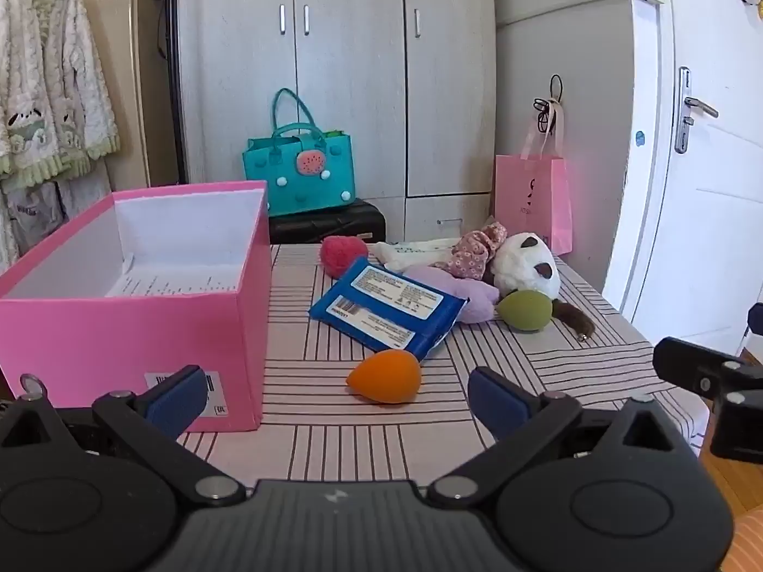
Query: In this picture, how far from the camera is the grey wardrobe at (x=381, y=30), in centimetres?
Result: 108.9
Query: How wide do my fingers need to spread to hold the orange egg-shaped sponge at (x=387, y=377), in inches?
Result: 2.1
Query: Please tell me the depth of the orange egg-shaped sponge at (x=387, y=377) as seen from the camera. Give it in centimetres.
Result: 27.8
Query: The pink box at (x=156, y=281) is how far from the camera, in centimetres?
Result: 46.1
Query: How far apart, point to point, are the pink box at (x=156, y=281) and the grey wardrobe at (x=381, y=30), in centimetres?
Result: 105.1
